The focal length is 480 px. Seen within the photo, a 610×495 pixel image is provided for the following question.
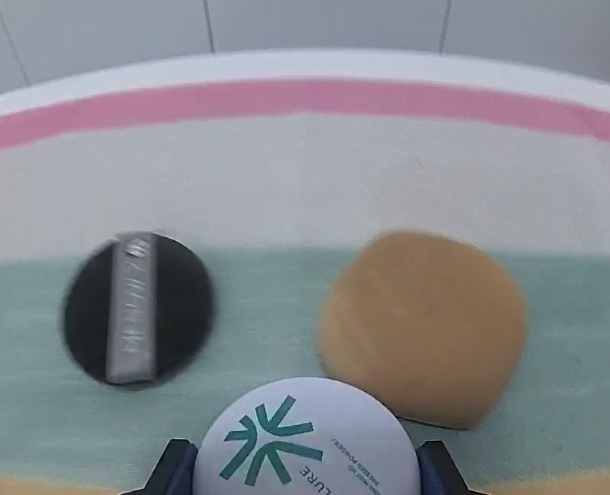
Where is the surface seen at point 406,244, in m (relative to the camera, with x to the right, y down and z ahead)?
(0.032, -0.001, 0.146)

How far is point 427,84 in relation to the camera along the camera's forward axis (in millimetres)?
236

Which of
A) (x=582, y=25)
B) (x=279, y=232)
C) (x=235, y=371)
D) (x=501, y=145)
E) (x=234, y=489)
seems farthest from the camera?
(x=582, y=25)

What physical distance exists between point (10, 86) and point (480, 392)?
123.2 cm

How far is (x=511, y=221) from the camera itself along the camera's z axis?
0.177 meters

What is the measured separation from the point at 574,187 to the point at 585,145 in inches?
1.56

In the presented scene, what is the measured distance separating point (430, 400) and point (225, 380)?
0.200 ft

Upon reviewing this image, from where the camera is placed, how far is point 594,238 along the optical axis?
173mm

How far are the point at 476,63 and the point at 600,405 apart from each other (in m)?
0.204

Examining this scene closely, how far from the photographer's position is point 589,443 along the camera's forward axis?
0.121 m

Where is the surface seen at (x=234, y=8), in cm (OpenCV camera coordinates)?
(-13.6, -48.2, 85.4)

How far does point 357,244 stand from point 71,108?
18.0 centimetres

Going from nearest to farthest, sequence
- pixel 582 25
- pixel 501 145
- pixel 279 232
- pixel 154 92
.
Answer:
pixel 279 232, pixel 501 145, pixel 154 92, pixel 582 25

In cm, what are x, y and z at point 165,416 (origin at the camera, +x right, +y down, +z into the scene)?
(-4.2, 4.9, 13.0)

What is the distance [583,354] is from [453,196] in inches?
3.14

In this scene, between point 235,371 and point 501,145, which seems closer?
point 235,371

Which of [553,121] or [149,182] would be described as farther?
[553,121]

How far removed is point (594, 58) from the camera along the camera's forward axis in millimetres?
837

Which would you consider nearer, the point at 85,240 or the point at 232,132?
the point at 85,240

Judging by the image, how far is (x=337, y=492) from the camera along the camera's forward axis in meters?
0.098

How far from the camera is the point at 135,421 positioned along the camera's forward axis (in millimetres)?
129

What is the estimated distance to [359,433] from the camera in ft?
0.354

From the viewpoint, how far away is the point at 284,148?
0.663ft
